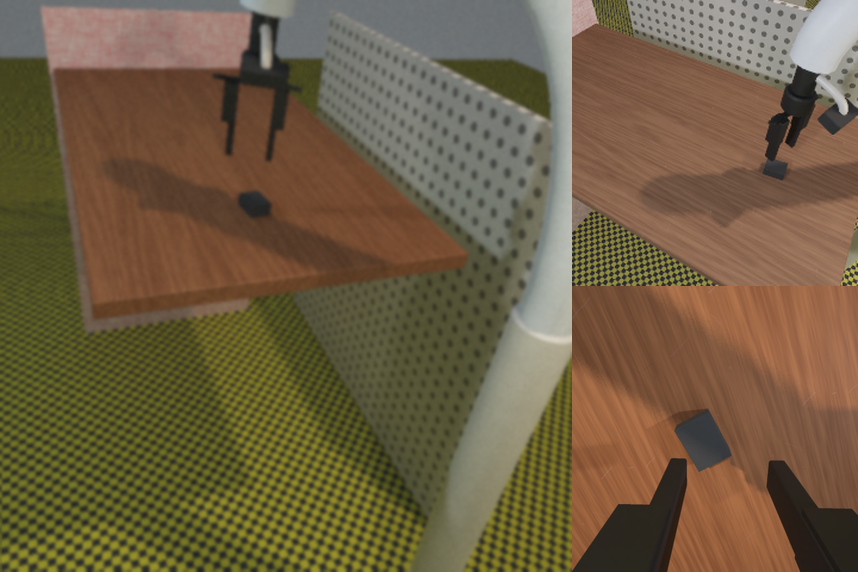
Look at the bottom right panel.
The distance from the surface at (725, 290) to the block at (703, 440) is 14.3 centimetres.
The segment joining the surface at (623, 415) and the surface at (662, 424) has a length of 4.1 centimetres.
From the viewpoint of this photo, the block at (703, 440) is 22.1 centimetres away.
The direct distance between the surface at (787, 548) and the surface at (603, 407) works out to 27.9 centimetres.
